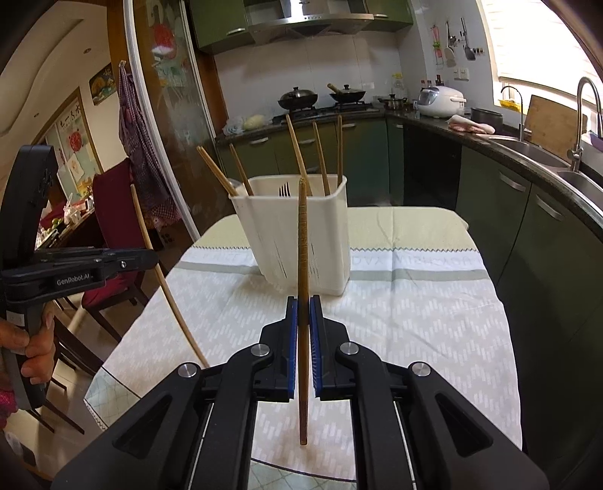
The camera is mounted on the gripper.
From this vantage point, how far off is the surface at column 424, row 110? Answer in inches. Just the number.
42.6
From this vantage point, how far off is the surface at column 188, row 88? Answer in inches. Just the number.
44.5
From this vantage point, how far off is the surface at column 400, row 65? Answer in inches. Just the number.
60.6
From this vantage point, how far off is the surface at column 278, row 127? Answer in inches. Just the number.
58.2
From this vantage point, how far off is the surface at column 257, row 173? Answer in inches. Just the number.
66.6
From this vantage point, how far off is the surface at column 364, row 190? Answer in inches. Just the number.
71.6
